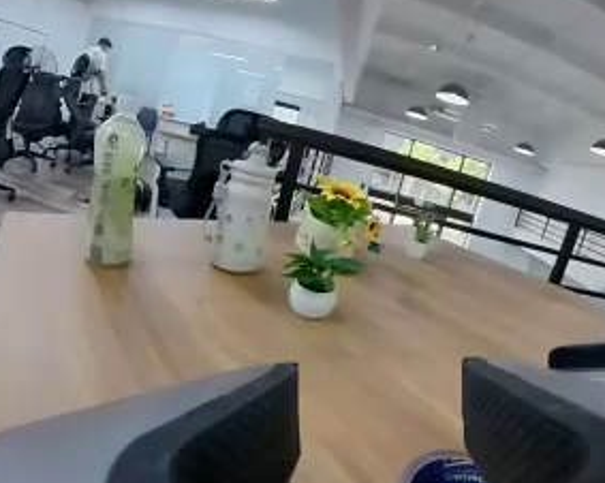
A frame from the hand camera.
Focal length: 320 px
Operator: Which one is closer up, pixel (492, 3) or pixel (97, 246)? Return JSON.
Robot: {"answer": "pixel (97, 246)"}
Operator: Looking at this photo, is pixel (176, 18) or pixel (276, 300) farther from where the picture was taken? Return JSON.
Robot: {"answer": "pixel (176, 18)"}
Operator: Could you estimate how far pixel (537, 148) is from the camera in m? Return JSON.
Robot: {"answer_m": 4.73}
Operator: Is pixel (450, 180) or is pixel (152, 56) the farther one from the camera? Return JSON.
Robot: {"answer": "pixel (152, 56)"}
